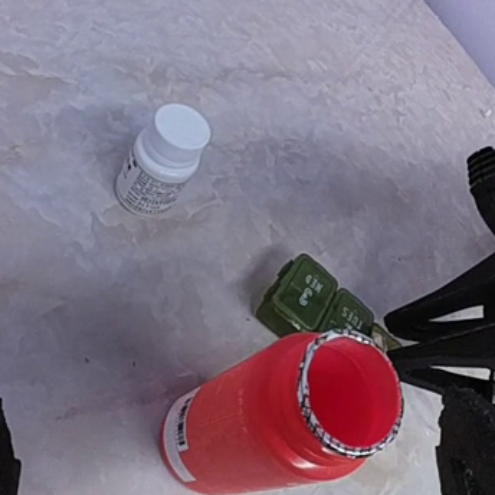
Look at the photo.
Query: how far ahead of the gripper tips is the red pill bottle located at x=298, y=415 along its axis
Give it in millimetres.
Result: 27 millimetres
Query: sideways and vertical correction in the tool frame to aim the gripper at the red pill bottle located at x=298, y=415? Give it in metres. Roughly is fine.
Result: right: 0.02 metres and down: 0.03 metres
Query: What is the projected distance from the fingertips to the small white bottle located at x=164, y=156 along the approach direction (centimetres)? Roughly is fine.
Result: 15 centimetres
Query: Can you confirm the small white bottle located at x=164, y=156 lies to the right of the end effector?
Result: nope
